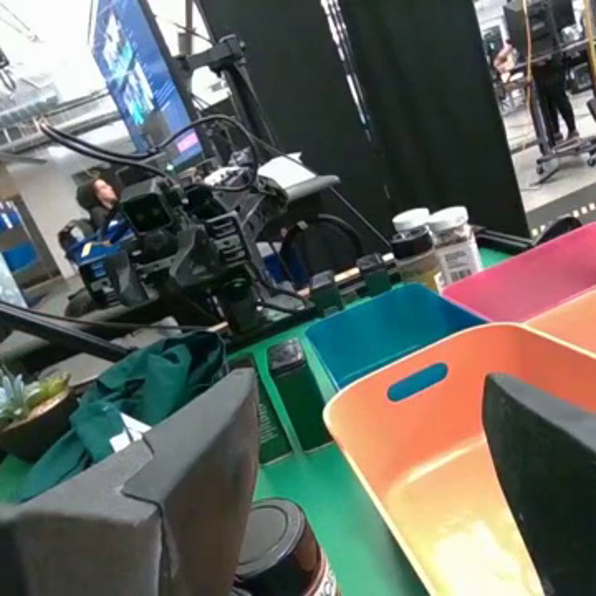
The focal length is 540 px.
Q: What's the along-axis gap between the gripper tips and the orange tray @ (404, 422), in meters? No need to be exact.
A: 0.22
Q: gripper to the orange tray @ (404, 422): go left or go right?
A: right
